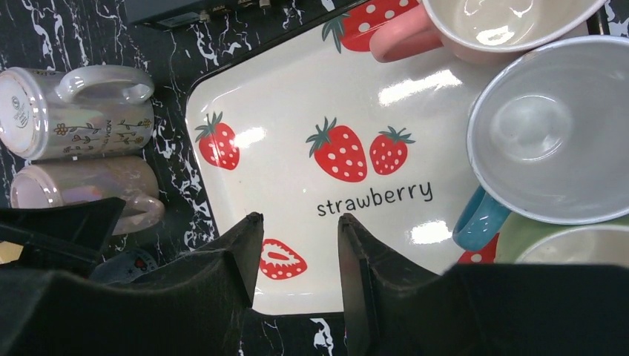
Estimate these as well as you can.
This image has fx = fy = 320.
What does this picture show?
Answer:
A black gripper is held over a pale decorated tray on a dark marbled surface, with several mugs on and around it.
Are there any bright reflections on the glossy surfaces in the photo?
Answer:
Yes, bright patches of light reflect off the shiny tray.
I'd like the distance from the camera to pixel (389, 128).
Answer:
10.7 inches
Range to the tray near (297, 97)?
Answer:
11.9 inches
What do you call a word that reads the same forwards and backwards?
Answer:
A palindrome
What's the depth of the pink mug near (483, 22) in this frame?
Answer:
8.8 inches
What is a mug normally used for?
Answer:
It is used for drinking hot drinks such as tea or coffee.
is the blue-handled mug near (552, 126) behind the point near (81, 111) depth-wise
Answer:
no
